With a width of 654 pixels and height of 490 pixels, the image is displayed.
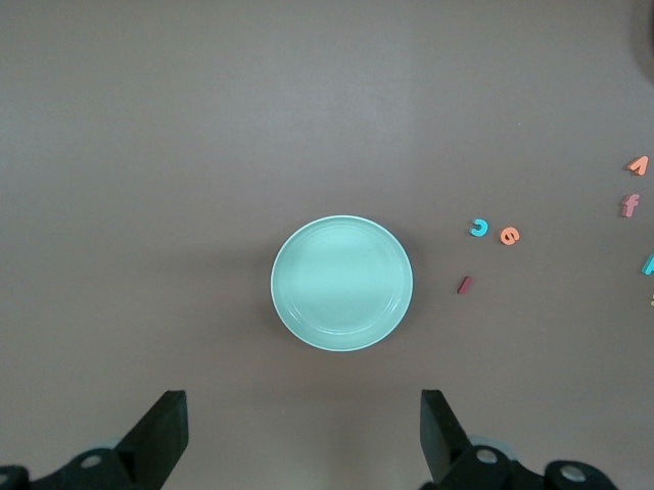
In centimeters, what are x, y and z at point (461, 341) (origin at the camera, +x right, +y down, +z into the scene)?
(19.9, 13.9, 59.8)

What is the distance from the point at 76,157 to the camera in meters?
0.534

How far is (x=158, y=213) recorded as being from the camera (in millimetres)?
551

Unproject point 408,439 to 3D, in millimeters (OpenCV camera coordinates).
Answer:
(125, 304, 629)

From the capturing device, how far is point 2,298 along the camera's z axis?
1.874ft

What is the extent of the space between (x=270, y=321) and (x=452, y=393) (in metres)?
0.304

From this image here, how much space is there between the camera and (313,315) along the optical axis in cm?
57.9

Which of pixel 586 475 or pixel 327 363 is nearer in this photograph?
pixel 586 475

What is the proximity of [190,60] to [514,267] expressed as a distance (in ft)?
1.744

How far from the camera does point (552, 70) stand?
0.523m

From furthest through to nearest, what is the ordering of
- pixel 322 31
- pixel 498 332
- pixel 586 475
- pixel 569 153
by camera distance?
pixel 498 332 > pixel 569 153 > pixel 322 31 > pixel 586 475

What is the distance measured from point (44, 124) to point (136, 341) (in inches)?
12.83

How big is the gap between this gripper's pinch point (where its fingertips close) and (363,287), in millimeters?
413

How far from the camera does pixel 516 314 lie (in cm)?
59.1

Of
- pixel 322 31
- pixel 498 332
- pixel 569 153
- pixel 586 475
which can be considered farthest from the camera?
pixel 498 332

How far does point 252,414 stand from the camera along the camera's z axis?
61.6 cm

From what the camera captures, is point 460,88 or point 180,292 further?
point 180,292

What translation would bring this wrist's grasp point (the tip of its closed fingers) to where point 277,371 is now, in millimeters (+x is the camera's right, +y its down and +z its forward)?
(-70, 123, 437)

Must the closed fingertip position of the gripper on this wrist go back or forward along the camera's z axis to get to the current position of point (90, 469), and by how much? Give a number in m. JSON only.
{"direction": "back", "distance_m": 0.065}

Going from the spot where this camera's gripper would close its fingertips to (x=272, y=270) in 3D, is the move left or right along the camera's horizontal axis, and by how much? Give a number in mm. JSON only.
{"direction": "left", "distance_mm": 68}

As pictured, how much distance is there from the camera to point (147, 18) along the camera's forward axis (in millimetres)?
501

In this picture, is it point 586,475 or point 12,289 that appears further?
point 12,289

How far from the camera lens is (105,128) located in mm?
527

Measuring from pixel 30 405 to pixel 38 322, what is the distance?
0.460 feet

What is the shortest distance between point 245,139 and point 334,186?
13.6 centimetres

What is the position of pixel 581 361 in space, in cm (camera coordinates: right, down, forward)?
(39.0, 17.4, 60.8)

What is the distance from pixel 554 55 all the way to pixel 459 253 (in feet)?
0.950
